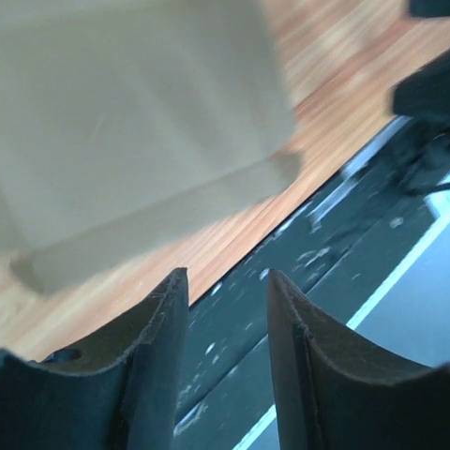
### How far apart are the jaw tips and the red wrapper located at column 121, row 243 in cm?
I can't answer that: there isn't a red wrapper in the photo.

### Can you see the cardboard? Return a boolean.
true

